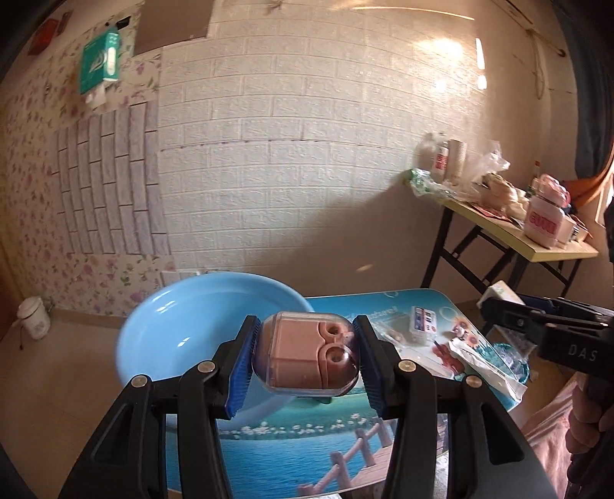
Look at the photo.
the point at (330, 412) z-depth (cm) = 25.2
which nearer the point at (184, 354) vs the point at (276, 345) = point at (276, 345)
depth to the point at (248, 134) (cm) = 65.5
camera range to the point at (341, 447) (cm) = 20.7
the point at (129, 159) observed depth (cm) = 60.5
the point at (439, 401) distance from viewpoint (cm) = 6.0
